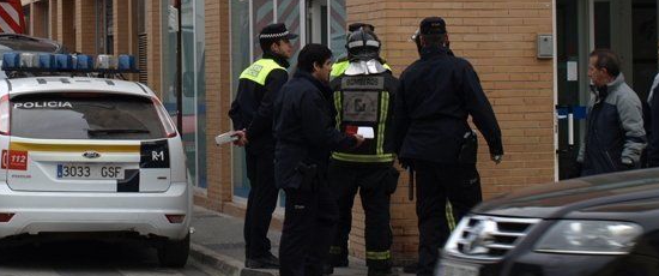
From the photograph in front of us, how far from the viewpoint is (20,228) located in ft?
34.4

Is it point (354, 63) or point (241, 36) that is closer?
point (354, 63)

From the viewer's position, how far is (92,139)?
10.7 meters

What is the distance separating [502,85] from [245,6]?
523 centimetres

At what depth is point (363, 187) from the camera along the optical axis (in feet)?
32.3

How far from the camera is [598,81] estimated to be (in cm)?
951

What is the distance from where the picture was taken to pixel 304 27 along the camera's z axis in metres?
13.5

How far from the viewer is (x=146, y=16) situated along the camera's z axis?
19.6 m

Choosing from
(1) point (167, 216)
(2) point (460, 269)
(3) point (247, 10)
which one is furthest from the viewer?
(3) point (247, 10)

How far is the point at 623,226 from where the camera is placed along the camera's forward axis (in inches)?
210

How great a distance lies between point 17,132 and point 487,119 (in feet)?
12.8

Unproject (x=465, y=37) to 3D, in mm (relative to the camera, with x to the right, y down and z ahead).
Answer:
(1077, -793, 10855)

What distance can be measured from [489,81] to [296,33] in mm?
3337

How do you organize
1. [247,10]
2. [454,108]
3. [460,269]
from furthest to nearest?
[247,10] → [454,108] → [460,269]

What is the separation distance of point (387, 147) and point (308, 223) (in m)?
1.10

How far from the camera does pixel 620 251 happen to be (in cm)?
529

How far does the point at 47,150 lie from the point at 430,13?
3.19 meters

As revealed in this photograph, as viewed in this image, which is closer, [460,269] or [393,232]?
[460,269]

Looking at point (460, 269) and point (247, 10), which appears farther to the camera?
point (247, 10)

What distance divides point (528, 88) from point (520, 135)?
0.38m

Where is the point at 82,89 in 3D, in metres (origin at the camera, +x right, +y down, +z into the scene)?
(-1.99, -0.39, 10.94)

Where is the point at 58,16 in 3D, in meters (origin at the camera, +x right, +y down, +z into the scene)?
(-5.37, -2.41, 26.87)

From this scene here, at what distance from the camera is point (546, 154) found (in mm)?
11115
